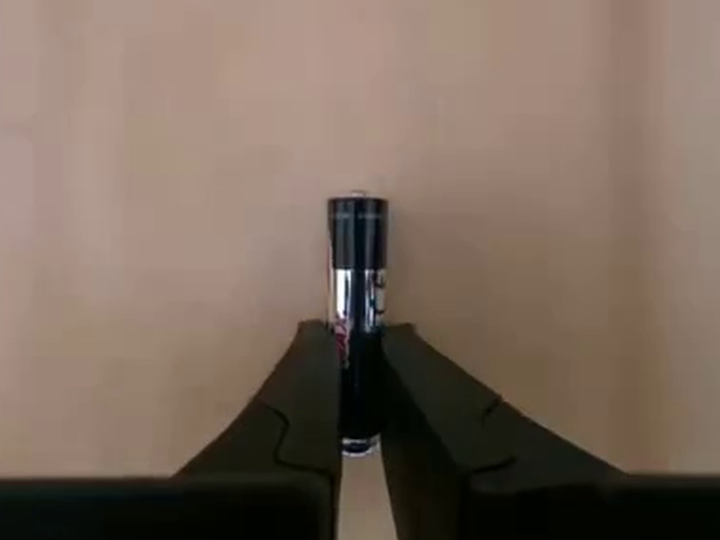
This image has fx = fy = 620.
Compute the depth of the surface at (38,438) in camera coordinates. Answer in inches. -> The depth is 4.8 inches.
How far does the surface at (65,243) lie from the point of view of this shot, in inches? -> Looks like 4.7 inches.
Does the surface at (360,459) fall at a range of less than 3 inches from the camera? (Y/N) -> N
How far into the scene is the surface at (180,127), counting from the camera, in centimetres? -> Looks like 11.6 centimetres.
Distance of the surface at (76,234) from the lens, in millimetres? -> It's 118 millimetres away.
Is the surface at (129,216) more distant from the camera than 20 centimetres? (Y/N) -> N
